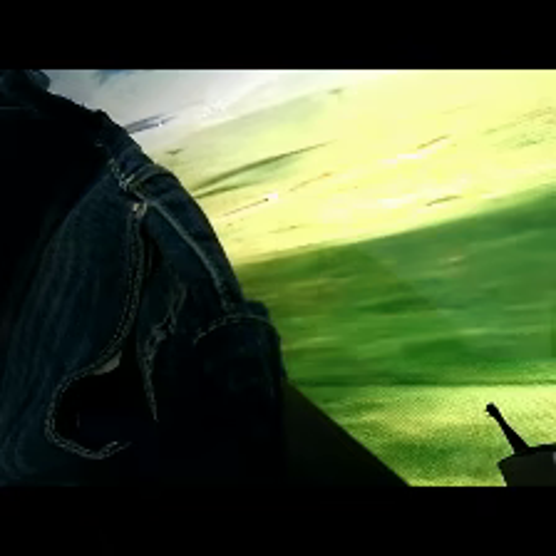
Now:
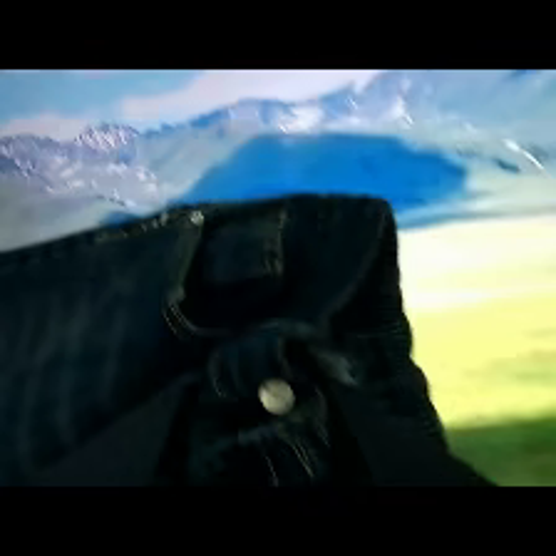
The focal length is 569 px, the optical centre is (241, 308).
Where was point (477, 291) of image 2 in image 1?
out of view
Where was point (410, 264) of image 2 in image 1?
out of view
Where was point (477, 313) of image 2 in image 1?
out of view
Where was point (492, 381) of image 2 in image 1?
out of view
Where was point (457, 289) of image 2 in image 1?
out of view
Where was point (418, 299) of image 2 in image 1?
out of view
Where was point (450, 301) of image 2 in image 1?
out of view
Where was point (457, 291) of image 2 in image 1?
out of view
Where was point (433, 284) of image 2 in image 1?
out of view
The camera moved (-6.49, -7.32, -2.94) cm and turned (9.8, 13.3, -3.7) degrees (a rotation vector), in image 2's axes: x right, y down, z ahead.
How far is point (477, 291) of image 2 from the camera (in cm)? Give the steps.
Match in image 1: out of view, so can't triangulate
Estimated depth: about 35.8 cm
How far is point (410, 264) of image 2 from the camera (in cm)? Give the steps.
Match in image 1: out of view, so can't triangulate
Estimated depth: about 36.9 cm
